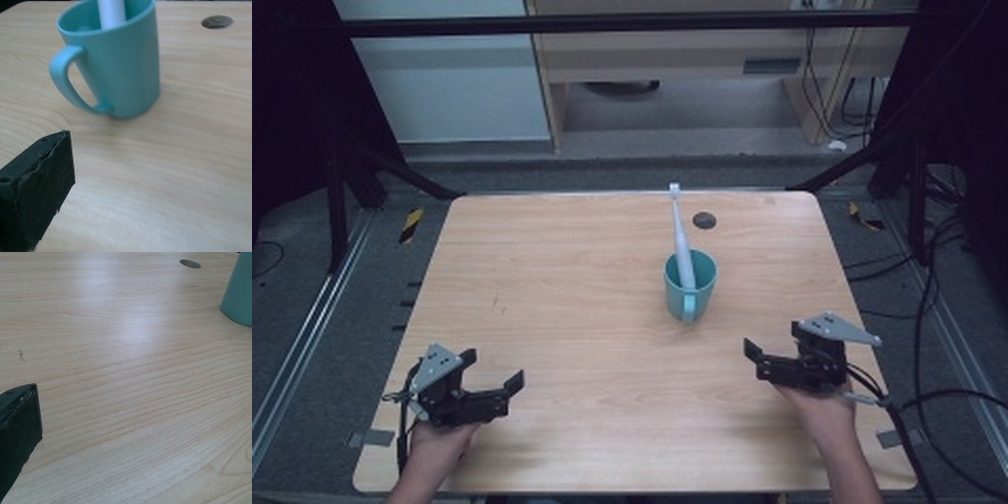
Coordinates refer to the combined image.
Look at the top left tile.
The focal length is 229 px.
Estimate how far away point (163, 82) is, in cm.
28.0
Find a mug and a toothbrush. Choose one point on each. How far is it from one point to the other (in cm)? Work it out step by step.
Mug: pixel (116, 62), depth ≈ 19.1 cm
Toothbrush: pixel (111, 11), depth ≈ 21.4 cm
Offset in the image plane ≈ 5.5 cm
Depth offset = 21.4 - 19.1 = 2.3 cm
Distance = sqrt(offset in the image plane^2 + depth offset^2) = sqrt(5.5^2 + 2.3^2) = 6.0 cm
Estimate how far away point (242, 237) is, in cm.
15.1
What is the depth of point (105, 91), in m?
0.216
